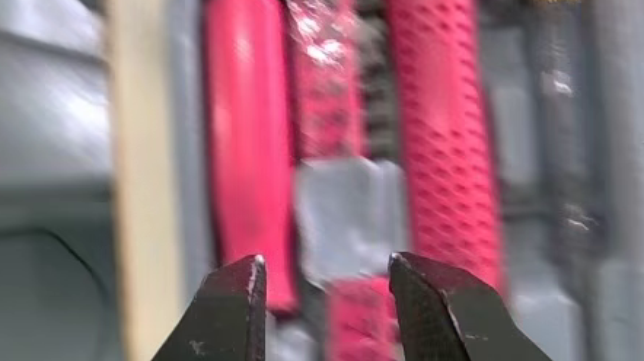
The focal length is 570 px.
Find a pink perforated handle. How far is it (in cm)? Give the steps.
Position in the image: (246, 79)
Opposite edges: (208, 150), (288, 146)
Size in pixels = √((288 − 208)² + (150 − 146)²) = 80 px
Physical size ≈ 2.2 cm
Distance = focal length × physical size ÷ size in pixels = 570 × 2.2 ÷ 80 = 15.7 cm
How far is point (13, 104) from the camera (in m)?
0.29
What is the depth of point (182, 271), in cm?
15.6
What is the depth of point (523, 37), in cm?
14.6
